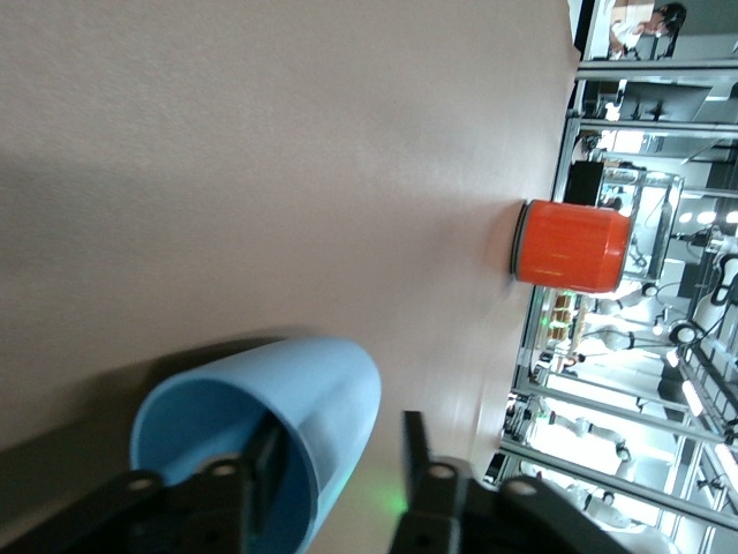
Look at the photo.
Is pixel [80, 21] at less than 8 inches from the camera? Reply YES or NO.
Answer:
YES
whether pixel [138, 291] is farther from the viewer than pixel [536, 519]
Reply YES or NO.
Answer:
YES
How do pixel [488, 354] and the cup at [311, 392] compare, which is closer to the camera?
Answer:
the cup at [311, 392]
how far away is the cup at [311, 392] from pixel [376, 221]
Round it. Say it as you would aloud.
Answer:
seven inches
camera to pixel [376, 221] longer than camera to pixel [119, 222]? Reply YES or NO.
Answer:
YES
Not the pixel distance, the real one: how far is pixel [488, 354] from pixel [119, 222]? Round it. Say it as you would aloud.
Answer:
thirty-three inches
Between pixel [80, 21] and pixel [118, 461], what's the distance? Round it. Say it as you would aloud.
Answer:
six inches
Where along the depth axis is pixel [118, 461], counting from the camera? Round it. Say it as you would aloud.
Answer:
seven inches
